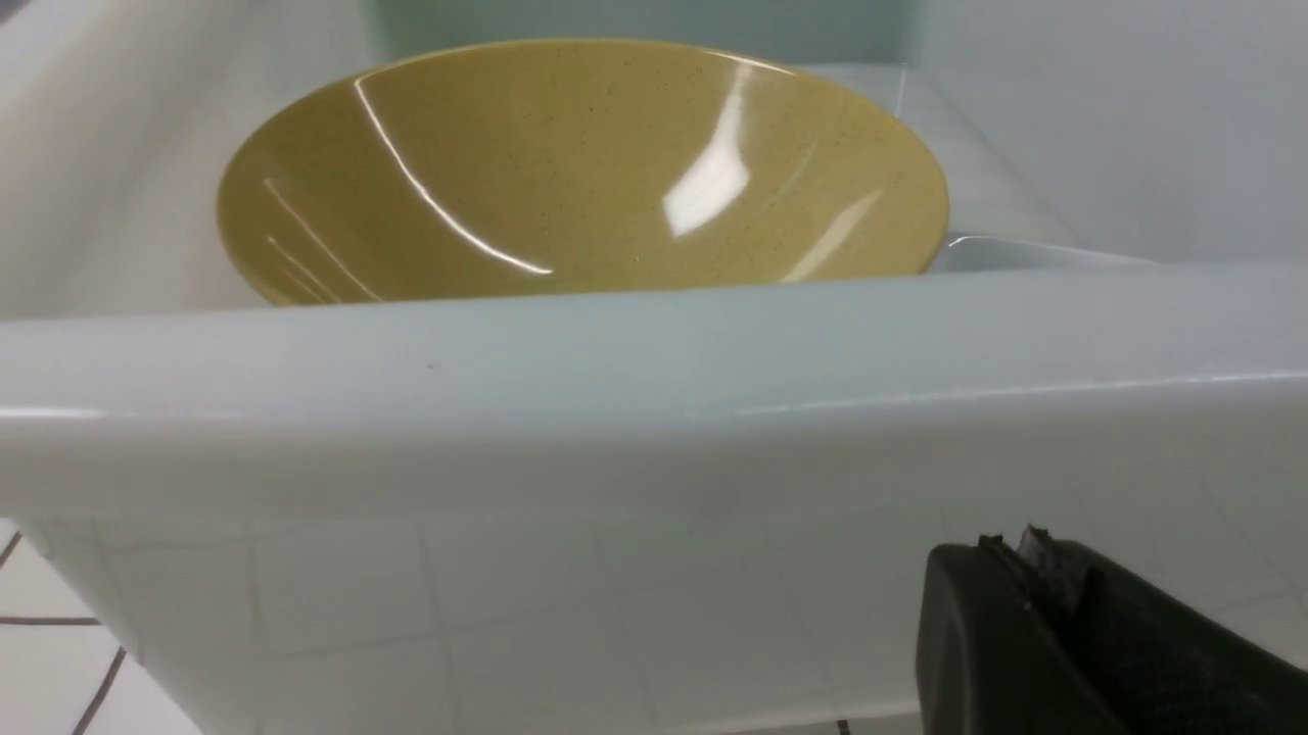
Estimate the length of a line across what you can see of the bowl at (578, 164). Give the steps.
Real size: about 22.0 cm
Opposite edges: (222, 180), (929, 152)
Size in the image = sqrt((929 - 222)^2 + (180 - 152)^2) = 708 px
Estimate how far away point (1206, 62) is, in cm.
35.3
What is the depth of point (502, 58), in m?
0.379
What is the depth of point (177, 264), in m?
0.250
